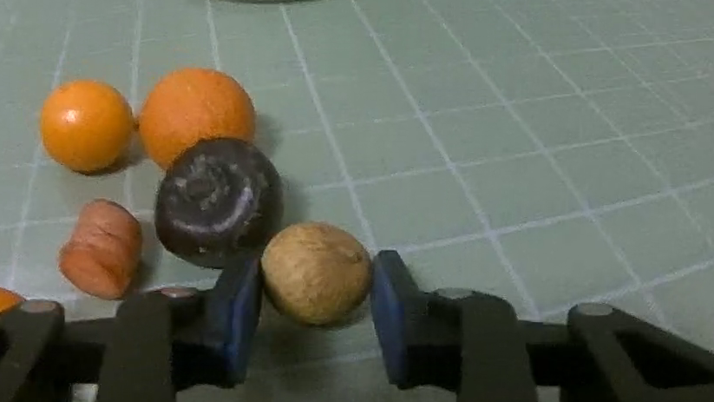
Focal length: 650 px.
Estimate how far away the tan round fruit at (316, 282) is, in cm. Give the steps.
Physical size ≈ 2.4 cm
Endpoints: (316, 221), (316, 326)
Apparent size = 326 - 221 = 105 px
Depth = focal length · physical size / apparent size = 650 · 2.4 / 105 = 14.9 cm
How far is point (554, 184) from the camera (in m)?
0.214
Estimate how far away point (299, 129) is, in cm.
24.3
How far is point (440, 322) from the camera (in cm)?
10.4
